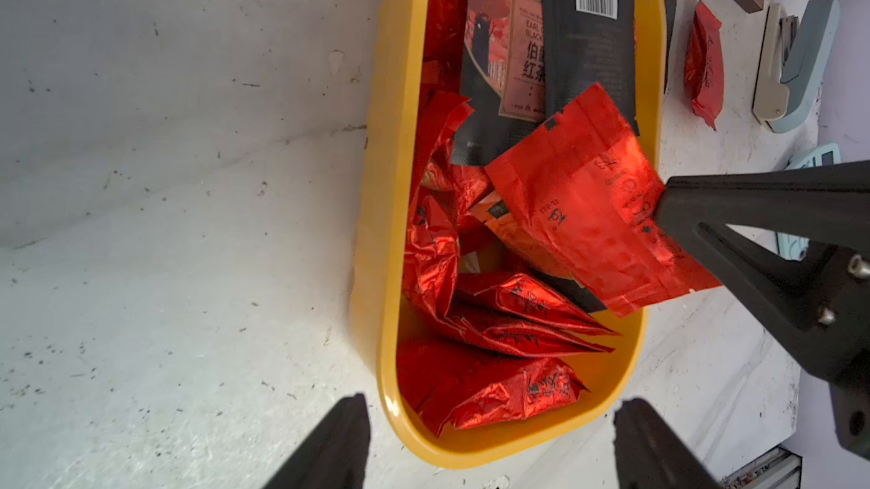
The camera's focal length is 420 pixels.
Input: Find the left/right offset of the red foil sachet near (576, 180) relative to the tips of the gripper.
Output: 3.1 cm to the right
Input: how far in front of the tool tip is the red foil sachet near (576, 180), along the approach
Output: approximately 8.5 cm
